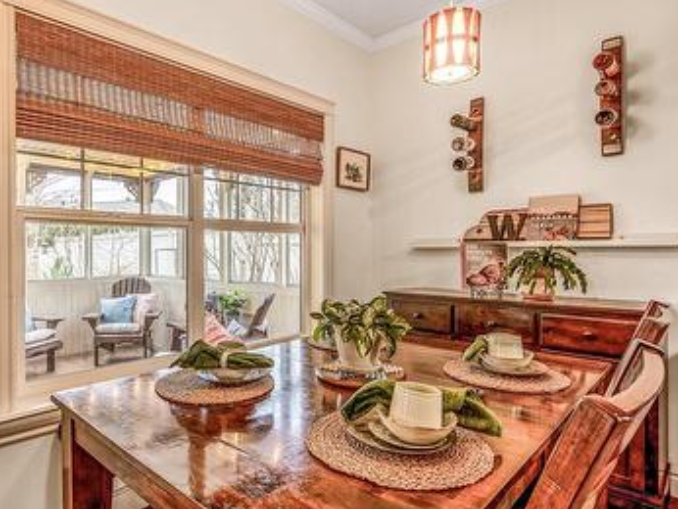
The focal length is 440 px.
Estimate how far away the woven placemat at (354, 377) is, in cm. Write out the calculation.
Opposite edges: (314, 371), (404, 377)
Real span ≈ 27.9 cm
Apparent span = sqrt((404 - 314)^2 + (377 - 371)^2) = 90 px
Depth = focal length * real span / apparent span = 440 * 27.9 / 90 = 136.4 cm
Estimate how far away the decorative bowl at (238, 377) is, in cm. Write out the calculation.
Opposite edges: (196, 374), (270, 373)
Real span ≈ 21.5 cm
Apparent span = sqrt((270 - 196)^2 + (374 - 373)^2) = 74 px
Depth = focal length * real span / apparent span = 440 * 21.5 / 74 = 127.8 cm
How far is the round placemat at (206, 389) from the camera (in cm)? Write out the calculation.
Opposite edges: (154, 386), (271, 391)
Real span ≈ 32.7 cm
Apparent span = sqrt((271 - 154)^2 + (391 - 386)^2) = 117 px
Depth = focal length * real span / apparent span = 440 * 32.7 / 117 = 123.0 cm
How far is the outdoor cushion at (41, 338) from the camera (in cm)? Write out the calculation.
Opposite edges: (24, 342), (57, 331)
Real span ≈ 14.7 cm
Apparent span = sqrt((57 - 24)^2 + (342 - 331)^2) = 35 px
Depth = focal length * real span / apparent span = 440 * 14.7 / 35 = 184.8 cm
